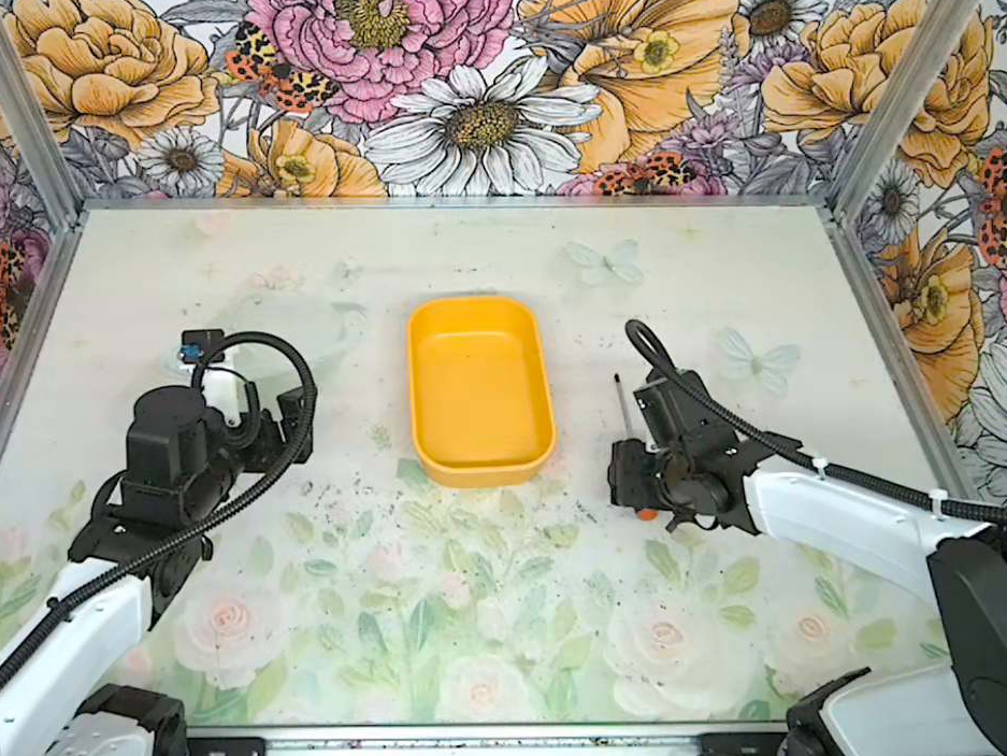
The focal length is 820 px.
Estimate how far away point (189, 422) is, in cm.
64.3
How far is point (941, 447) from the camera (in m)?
1.03
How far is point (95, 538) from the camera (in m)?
0.62
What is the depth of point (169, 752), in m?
0.66
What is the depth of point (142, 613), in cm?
58.5
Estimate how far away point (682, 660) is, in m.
0.83
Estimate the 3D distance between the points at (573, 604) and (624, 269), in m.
0.49
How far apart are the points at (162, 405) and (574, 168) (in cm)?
77.9
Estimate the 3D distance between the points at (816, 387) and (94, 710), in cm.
87.9
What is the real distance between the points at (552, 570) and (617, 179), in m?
0.62
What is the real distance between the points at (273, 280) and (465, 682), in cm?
58.3
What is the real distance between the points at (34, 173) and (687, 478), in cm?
98.3
